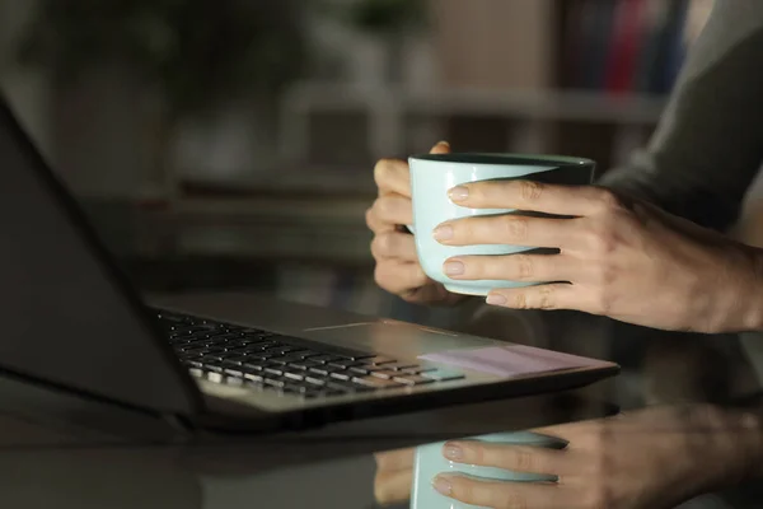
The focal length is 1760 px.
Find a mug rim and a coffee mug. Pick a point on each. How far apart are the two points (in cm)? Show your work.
Mug rim: at (505, 159), depth ≈ 110.5 cm
Coffee mug: at (445, 209), depth ≈ 100.8 cm
Offset across the image ≈ 5.3 cm
Depth offset = 110.5 − 100.8 = 9.7 cm
Straight-line distance = √(offset across the image² + depth offset²) = √(5.3² + 9.7²) = 11.1 cm
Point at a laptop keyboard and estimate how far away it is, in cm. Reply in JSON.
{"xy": [286, 362], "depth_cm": 86.3}
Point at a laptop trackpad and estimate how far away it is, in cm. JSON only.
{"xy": [393, 339], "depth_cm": 95.0}
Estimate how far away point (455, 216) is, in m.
1.006
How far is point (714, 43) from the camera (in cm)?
148.5
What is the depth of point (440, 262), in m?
1.023
